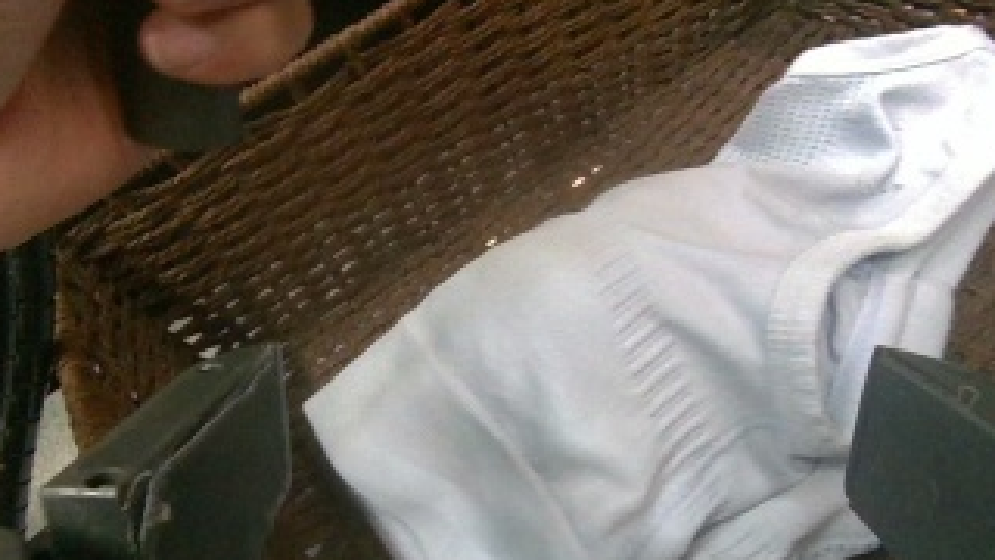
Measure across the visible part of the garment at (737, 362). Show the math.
Actual span: about 13.7 cm
Endpoints: (608, 193), (870, 537)
Span in the image = sqrt((870 - 608)^2 + (537 - 193)^2) = 432 px
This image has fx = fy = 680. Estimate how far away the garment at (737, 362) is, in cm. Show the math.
Depth = focal length * actual span / span in the image = 680 * 13.7 / 432 = 21.6 cm
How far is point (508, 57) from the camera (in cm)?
30.2
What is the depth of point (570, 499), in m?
0.205
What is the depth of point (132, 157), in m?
0.141
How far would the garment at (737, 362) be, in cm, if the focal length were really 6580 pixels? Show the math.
Depth = focal length * actual span / span in the image = 6580 * 13.7 / 432 = 208.7 cm
